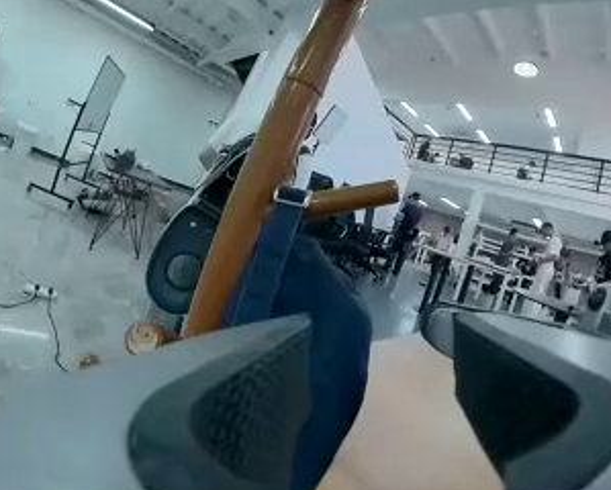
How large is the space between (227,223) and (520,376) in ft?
0.605

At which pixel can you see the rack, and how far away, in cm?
(323, 47), 19.0 cm

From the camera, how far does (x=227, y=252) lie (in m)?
0.214

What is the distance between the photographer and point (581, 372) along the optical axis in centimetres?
8.1

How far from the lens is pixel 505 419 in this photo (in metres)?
0.098

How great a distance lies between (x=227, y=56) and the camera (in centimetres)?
425.4

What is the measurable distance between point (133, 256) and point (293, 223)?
12.218 feet

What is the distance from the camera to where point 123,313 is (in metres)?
2.269

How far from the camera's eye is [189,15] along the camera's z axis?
3865mm

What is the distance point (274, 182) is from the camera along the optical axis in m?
0.208

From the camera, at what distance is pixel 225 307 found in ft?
0.719

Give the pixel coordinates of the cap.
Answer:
[323, 352]

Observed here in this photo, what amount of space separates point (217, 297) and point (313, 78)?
0.164 metres

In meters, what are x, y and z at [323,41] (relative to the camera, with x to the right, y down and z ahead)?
(0.007, -0.143, 0.189)

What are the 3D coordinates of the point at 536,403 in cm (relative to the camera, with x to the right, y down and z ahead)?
(7.5, 6.1, 8.8)
